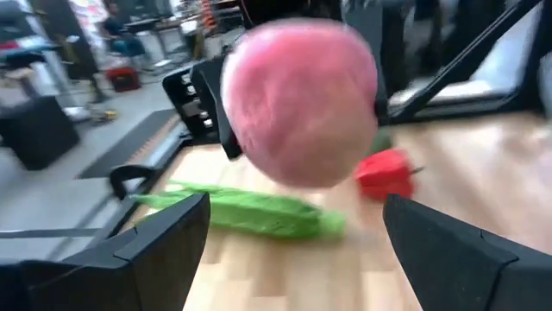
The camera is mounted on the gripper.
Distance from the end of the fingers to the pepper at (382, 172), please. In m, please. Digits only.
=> 0.299
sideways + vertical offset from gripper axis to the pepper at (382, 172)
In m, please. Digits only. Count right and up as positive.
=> [0.131, -0.092]
